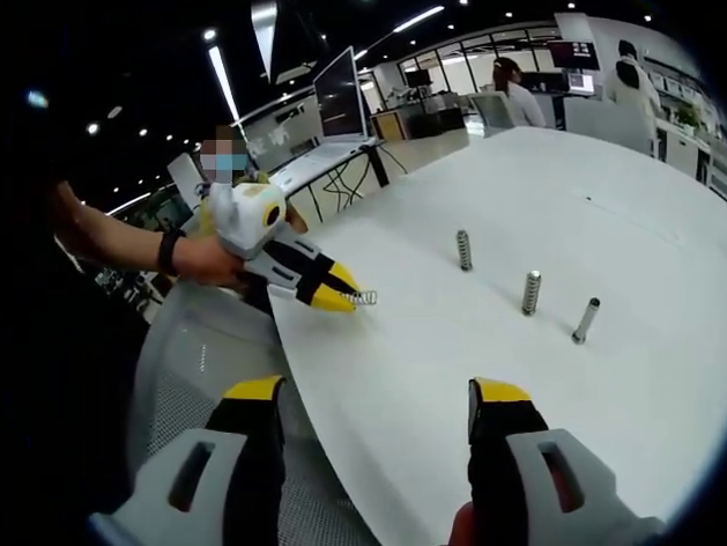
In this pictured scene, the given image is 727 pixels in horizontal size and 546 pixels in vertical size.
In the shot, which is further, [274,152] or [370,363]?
[274,152]

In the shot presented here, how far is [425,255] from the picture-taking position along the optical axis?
1.204 ft

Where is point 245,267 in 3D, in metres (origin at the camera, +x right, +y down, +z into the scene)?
(-0.128, -0.006, 0.245)

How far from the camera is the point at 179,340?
0.774 ft

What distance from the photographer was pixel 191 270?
0.252 meters

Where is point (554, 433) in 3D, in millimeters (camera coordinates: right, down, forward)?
(59, 50, 46)

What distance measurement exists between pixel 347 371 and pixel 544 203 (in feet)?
1.437

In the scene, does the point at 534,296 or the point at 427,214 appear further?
the point at 427,214

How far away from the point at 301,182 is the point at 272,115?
19.486 feet

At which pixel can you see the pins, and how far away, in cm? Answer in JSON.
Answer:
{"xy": [532, 294], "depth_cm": 20.2}

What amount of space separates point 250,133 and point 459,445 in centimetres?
645.3

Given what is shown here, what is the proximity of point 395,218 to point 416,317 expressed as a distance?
265mm

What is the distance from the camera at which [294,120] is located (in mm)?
4930

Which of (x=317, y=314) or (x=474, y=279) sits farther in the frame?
(x=317, y=314)

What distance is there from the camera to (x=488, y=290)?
0.271 metres

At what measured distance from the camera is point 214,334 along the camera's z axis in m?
0.295

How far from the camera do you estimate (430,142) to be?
3.764 m

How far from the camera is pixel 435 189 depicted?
534 mm
